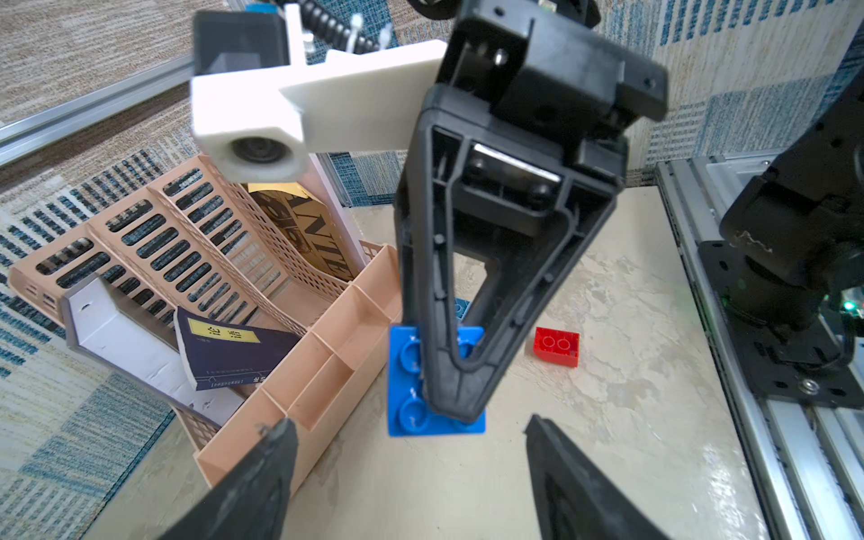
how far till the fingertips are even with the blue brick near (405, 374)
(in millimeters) It's 9 mm.
